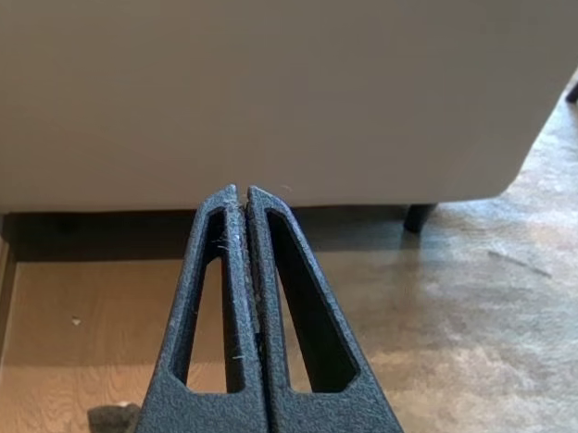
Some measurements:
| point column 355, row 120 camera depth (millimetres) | 884 |
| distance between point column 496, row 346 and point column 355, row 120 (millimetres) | 452 |
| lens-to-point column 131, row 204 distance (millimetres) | 925 |
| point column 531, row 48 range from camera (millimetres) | 851 |
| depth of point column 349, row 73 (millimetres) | 822 |
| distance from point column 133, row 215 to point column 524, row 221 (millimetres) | 758 |
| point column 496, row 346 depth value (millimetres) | 1043 |
